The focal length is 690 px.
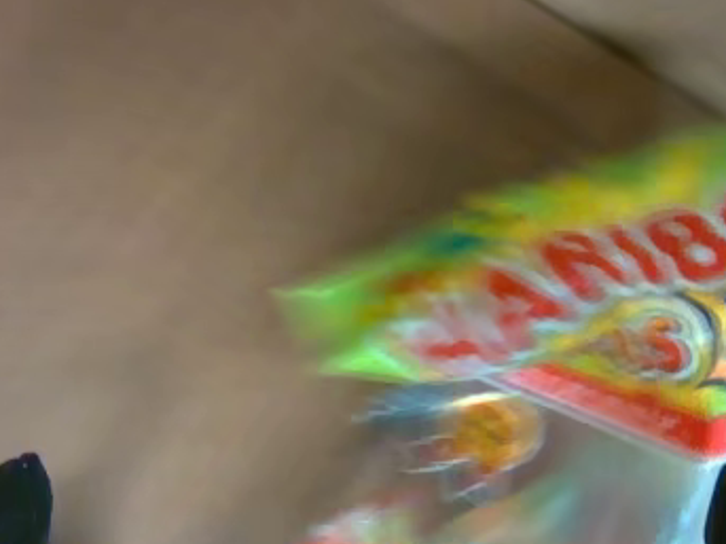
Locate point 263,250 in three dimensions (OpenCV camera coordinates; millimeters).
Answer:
(-30, -7, 210)

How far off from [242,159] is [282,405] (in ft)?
0.250

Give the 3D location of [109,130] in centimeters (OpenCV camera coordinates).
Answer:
(-7.8, -4.4, 21.1)

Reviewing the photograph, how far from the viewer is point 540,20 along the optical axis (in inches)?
9.33

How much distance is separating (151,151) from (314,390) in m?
0.089

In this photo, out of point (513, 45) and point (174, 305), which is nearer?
point (174, 305)

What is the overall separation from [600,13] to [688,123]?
5.1 cm

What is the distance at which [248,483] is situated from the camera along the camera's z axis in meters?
0.193

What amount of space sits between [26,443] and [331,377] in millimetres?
86

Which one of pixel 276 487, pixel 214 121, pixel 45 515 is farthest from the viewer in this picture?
pixel 214 121

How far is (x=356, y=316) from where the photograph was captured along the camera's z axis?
0.679ft

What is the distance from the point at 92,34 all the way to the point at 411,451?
0.163 metres

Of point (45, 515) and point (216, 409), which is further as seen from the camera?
point (216, 409)

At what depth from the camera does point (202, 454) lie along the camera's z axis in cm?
19.6

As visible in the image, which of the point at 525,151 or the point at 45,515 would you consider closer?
the point at 45,515

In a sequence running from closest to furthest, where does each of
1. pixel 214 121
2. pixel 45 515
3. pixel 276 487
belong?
pixel 45 515 → pixel 276 487 → pixel 214 121

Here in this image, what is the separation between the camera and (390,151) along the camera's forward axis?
221 mm

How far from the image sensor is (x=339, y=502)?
19.8cm

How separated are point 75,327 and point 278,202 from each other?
0.227 ft

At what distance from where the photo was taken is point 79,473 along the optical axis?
0.192 meters

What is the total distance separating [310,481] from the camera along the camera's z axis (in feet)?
0.645

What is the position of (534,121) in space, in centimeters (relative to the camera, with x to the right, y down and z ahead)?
(5.8, -5.1, 23.0)

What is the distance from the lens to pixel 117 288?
203mm
